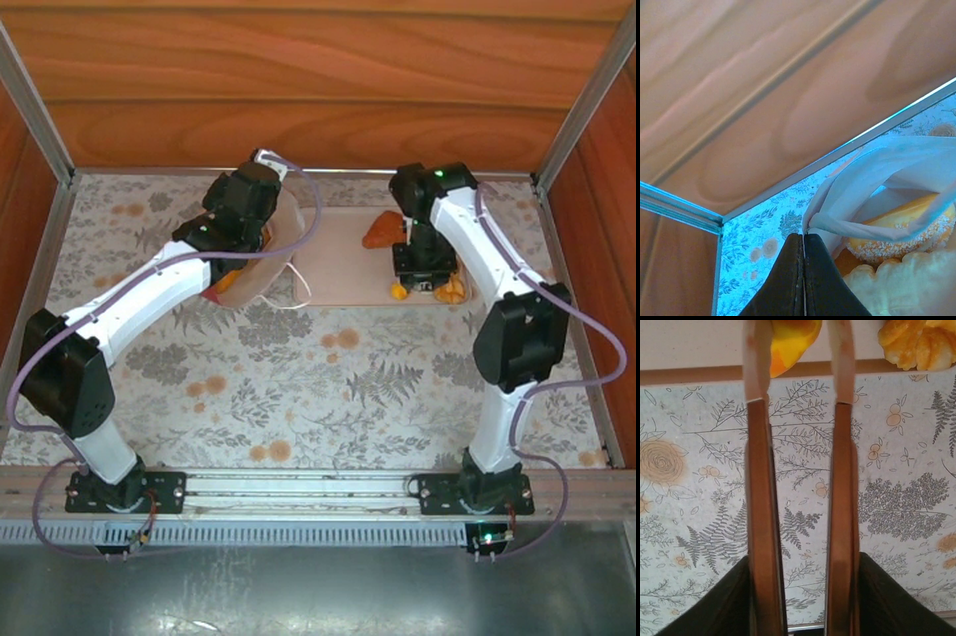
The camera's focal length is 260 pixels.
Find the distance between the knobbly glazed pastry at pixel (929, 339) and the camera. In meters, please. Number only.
0.174

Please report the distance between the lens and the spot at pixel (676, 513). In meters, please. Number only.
0.257

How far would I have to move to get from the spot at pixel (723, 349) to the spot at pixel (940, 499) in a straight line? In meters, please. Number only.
0.255

